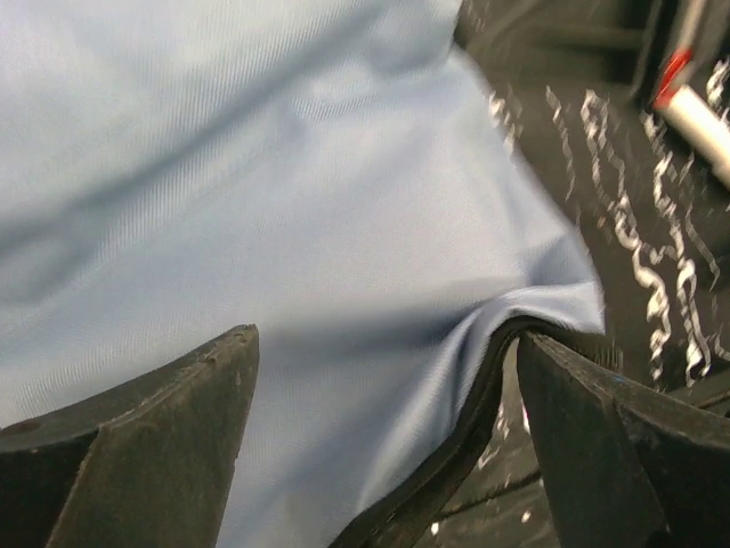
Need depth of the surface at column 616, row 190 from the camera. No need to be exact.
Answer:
42 centimeters
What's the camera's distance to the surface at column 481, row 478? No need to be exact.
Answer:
38 centimeters
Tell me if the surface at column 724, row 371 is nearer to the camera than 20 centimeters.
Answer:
no
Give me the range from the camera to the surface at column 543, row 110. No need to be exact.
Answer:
41 centimeters
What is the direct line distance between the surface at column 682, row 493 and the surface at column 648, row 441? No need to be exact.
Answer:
1 centimeter
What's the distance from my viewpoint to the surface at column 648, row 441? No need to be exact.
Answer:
7 centimeters
